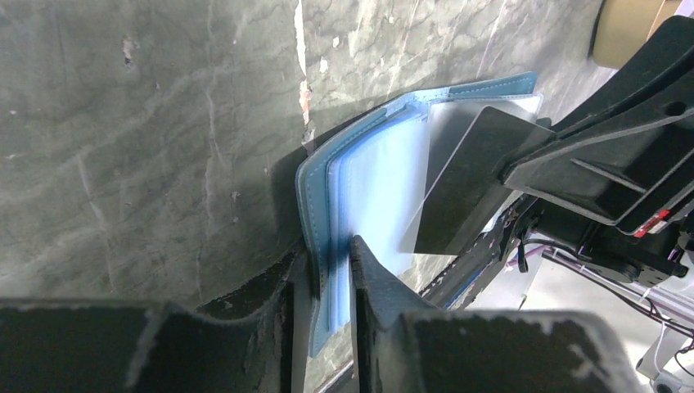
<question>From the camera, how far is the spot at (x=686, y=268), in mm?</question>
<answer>347 mm</answer>
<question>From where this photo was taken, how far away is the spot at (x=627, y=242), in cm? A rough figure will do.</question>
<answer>37 cm</answer>
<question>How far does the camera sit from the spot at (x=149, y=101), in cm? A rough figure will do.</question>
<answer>8 cm</answer>
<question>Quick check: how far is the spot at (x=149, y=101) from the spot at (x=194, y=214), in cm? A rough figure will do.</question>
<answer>4 cm</answer>
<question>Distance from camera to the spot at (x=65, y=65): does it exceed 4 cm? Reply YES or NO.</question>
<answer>YES</answer>
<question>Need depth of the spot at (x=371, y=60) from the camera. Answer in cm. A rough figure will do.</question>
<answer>13 cm</answer>
